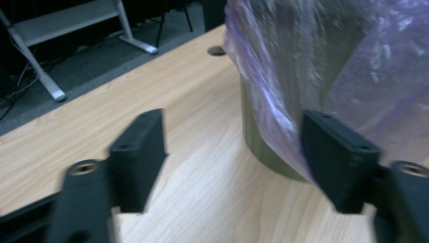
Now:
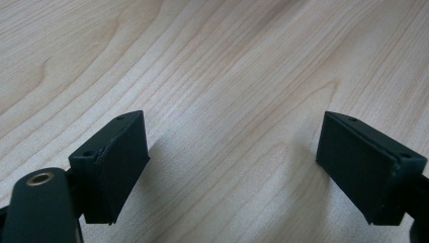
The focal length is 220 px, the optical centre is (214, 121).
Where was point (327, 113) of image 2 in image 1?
on the gripper
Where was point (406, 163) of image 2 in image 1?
on the gripper
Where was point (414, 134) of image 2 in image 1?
out of view
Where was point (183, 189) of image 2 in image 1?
out of view
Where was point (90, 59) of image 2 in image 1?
out of view
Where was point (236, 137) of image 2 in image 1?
out of view
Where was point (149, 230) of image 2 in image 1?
out of view
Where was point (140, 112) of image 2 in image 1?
on the gripper
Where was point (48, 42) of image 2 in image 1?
out of view
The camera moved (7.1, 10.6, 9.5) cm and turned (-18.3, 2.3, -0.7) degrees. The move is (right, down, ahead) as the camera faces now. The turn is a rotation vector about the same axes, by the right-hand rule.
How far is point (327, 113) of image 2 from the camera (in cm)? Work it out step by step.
In image 1: it moves with the camera, so can't triangulate
Estimated depth ≈ 8.4 cm
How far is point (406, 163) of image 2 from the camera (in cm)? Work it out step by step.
In image 1: it moves with the camera, so can't triangulate
Estimated depth ≈ 5.8 cm
